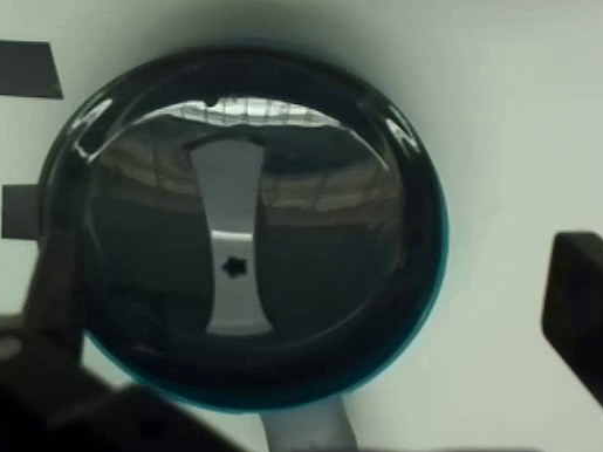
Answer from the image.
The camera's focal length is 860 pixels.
How far does pixel (406,275) lie from the point of view of this shot, in cm? Round it. Reply in plain English. -> Its depth is about 25 cm.
Guess how far pixel (39,93) is from the lens. Use cm. Round it. Reply in plain English. -> Depth: 26 cm.
What's the camera's distance to pixel (42,2), in cm? Round it. Reply in plain English. -> I'd estimate 24 cm.
What's the z-distance of pixel (337,429) from the camera, in cm? Round it. Reply in plain English. -> Depth: 28 cm.
By what amount is pixel (224,377) deeper than pixel (598,272), in cm? Round it. Reply in plain English. -> Roughly 11 cm.
From this vantage point, how far off is pixel (182,401), in cm? Round it. Reply in plain English. -> It's roughly 26 cm from the lens.
